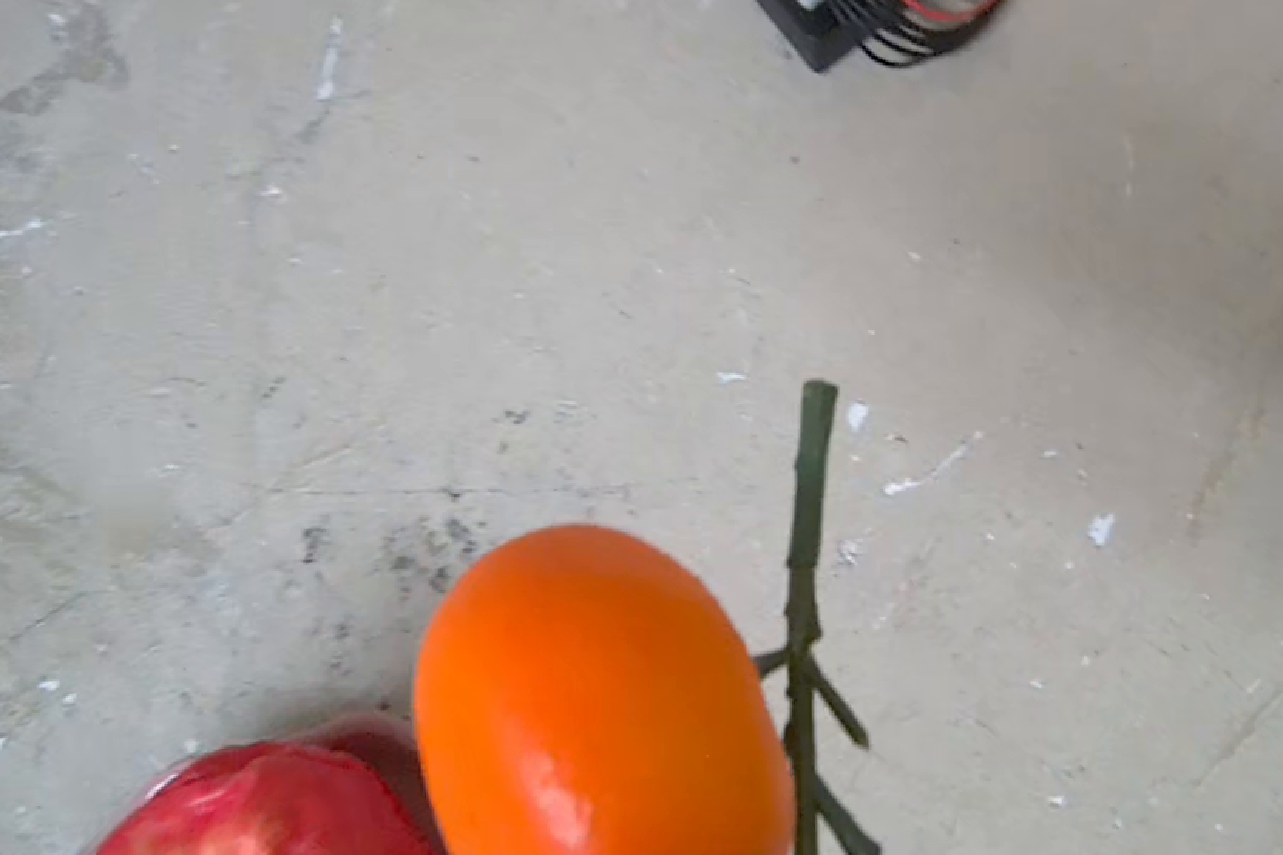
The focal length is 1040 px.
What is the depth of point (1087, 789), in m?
0.265
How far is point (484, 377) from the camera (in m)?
0.300
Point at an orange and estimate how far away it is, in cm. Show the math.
Pixel: (599, 741)
Edges: (438, 819), (768, 707)
Size in the image = √((768 − 438)² + (819 − 707)²) = 348 px
Real size ≈ 3.2 cm
Depth = focal length × real size ÷ size in the image = 1040 × 3.2 ÷ 348 = 9.6 cm
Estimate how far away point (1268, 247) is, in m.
0.291
